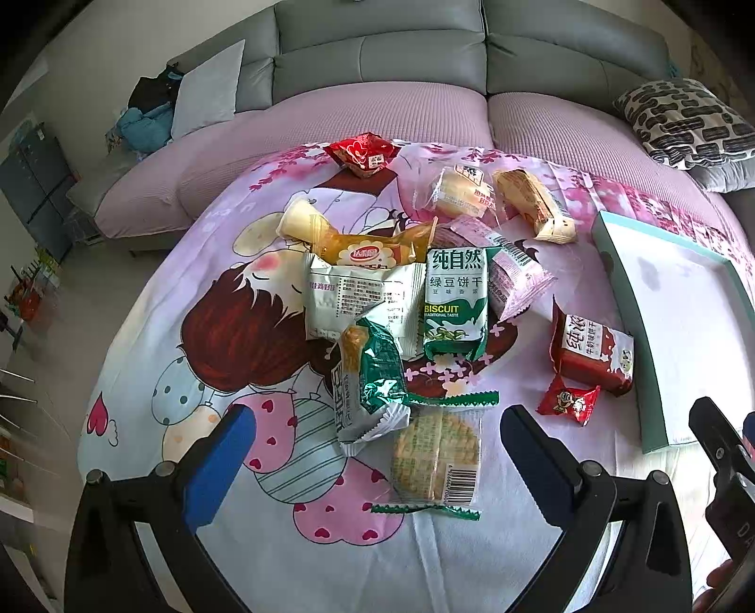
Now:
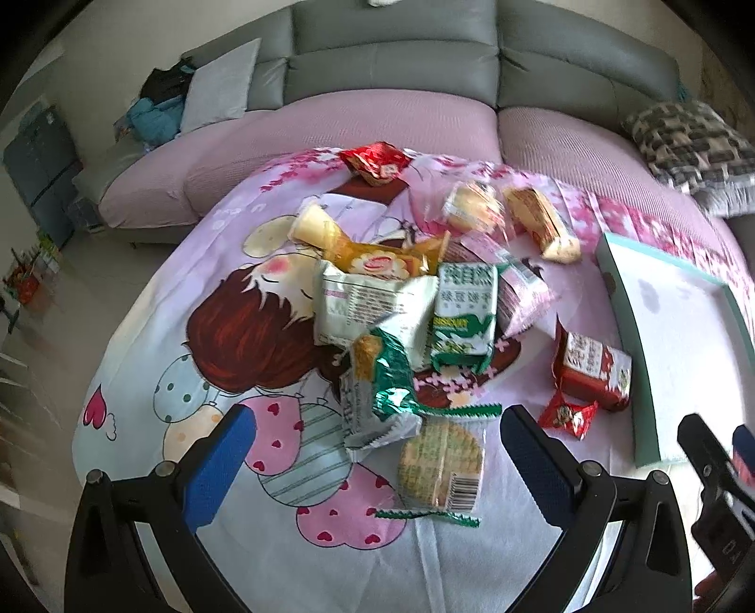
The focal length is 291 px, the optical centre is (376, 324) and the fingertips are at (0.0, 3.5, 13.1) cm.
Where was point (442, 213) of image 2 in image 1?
[431, 200]
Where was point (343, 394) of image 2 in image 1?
[334, 387]
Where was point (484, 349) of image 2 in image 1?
[478, 335]
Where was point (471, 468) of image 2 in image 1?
[467, 458]
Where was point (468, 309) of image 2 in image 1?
[459, 294]
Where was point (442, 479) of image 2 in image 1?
[437, 471]
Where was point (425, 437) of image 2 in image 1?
[418, 428]
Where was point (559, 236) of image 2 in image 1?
[552, 216]
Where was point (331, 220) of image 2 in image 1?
[317, 214]
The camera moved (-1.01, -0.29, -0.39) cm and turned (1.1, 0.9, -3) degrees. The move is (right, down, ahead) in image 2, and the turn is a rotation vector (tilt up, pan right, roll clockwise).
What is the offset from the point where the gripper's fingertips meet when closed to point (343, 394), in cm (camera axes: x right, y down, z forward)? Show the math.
Same point in image 1: (334, 387)
Lens distortion: small
Without the rotation = (334, 387) rotated by (-1.1, -0.9, 3) degrees = (326, 391)
Shift in x = 326 - 343 = -17 px
Pixels from centre = 326 - 376 = -50 px
Depth = (focal length × move right - pixels from centre × move ahead) / shift = (291 × (-1.01) - (-50) × (-0.39)) / (-17) = (-293.91 - 19.5) / (-17) = -313.41 / (-17) = 18.4 cm
Right of the camera ≈ -2.2 cm
Down from the camera ≈ 4.6 cm
From the fingertips = (right, down, depth) - fingertips = (-2.2, 4.6, 18.4) - (0.0, 3.5, 13.1) = (-2.2, 1.1, 5.3) cm
Between the fingers? no
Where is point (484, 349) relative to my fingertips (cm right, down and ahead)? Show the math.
Same point in image 1: (478, 335)
Lens distortion: too large to triangulate
Estimated depth ≈ 17.4 cm
Right of the camera ≈ 6.9 cm
Down from the camera ≈ 1.6 cm
From the fingertips = (right, down, depth) - fingertips = (6.9, 1.6, 17.4) - (0.0, 3.5, 13.1) = (6.9, -1.9, 4.3) cm
Between the fingers? no
